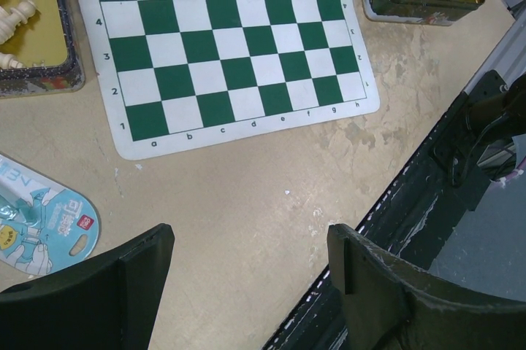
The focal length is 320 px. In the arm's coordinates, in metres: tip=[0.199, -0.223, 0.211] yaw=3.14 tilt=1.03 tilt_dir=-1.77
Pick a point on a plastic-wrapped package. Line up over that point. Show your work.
Plastic-wrapped package: pixel (25, 219)
Where the gripper would land: (205, 230)
Gap right in the image ≈ -0.161 m
Gap up in the image ≈ 0.009 m
Image right, in the arm's axes = (cos(yaw), sin(yaw)) = (cos(3.14), sin(3.14)) = (-1.000, 0.002)
Image up, in the arm's axes = (-sin(yaw), cos(yaw)) = (-0.002, -1.000)
Move = gap right × image right + gap up × image up = -0.161 × (-1.000, 0.002) + 0.009 × (-0.002, -1.000) = (0.161, -0.009) m
New position = tip + move = (0.199, -0.223) + (0.161, -0.009) = (0.360, -0.232) m
Length of the move = √(0.161² + (-0.009)²) = 0.161 m
Already lined up (within 0.02 m)? 0.161 ≥ 0.02, so no
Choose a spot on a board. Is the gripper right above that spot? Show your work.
Board: pixel (223, 71)
Where the gripper would land: (205, 230)
Gap right in the image ≈ 0.014 m
Gap up in the image ≈ 0.180 m
Image right, in the arm's axes = (cos(yaw), sin(yaw)) = (cos(3.14), sin(3.14)) = (-1.000, 0.002)
Image up, in the arm's axes = (-sin(yaw), cos(yaw)) = (-0.002, -1.000)
Move = gap right × image right + gap up × image up = 0.014 × (-1.000, 0.002) + 0.180 × (-0.002, -1.000) = (-0.014, -0.180) m
New position = tip + move = (0.199, -0.223) + (-0.014, -0.180) = (0.185, -0.403) m
Length of the move = √((-0.014)² + (-0.180)²) = 0.181 m
Lined up (within 0.02 m)? 0.181 ≥ 0.02, so no
